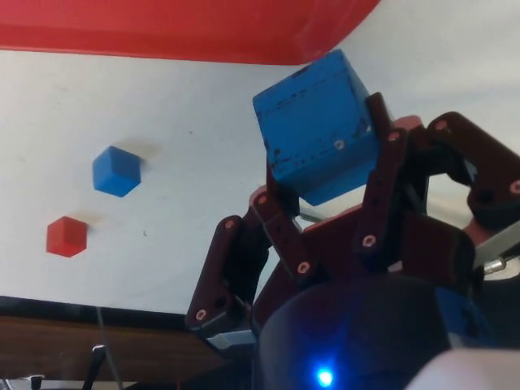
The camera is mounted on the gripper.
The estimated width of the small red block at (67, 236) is 3.9cm.
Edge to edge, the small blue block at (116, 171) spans 4.6cm.
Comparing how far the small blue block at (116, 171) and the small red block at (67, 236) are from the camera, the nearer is the small blue block.
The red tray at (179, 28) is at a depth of 32.4cm.
